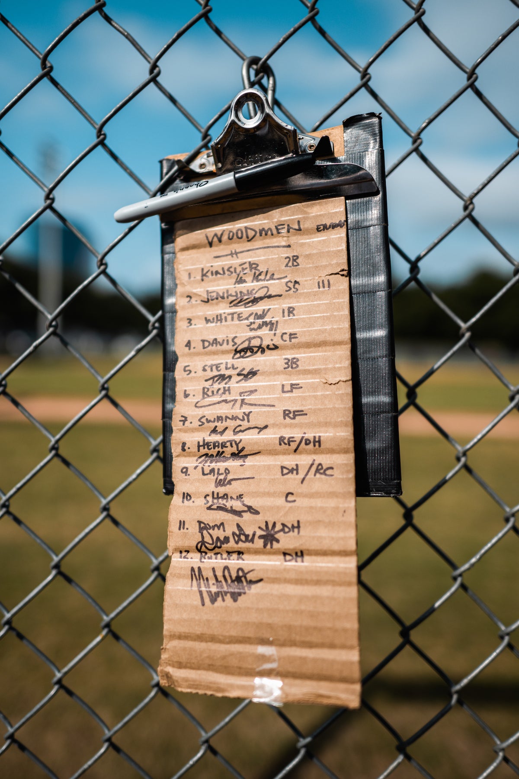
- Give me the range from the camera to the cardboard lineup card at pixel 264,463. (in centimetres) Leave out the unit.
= 39.8
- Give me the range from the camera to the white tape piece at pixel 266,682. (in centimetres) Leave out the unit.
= 38.5
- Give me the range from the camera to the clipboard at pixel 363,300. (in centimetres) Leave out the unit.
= 39.5
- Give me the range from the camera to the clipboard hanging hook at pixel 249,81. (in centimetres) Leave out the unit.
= 41.8
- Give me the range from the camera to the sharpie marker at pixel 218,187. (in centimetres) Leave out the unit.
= 39.6
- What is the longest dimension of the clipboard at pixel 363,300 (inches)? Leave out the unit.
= 8.6
